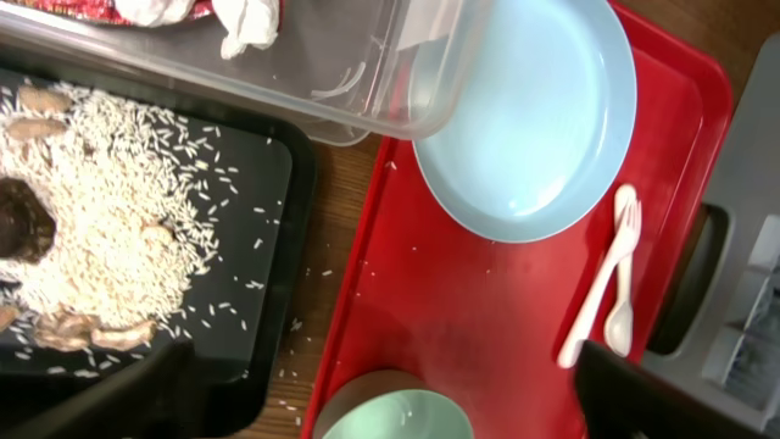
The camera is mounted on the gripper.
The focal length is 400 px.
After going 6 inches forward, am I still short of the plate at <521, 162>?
yes
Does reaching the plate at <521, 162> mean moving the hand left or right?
right
